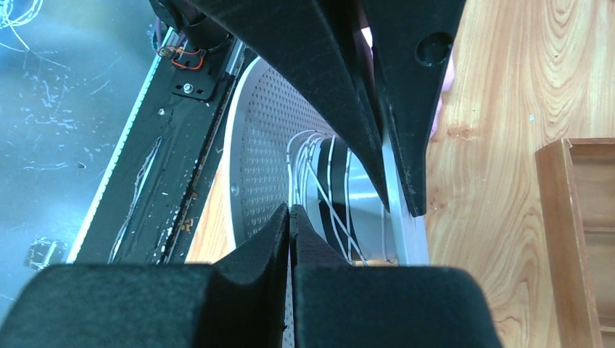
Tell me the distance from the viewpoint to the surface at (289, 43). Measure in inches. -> 2.7 inches
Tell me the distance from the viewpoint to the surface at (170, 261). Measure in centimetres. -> 40.3 centimetres
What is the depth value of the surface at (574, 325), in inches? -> 11.3 inches
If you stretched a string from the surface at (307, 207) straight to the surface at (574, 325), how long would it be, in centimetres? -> 29.9 centimetres
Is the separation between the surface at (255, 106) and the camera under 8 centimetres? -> no
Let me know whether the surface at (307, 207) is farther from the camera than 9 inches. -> no
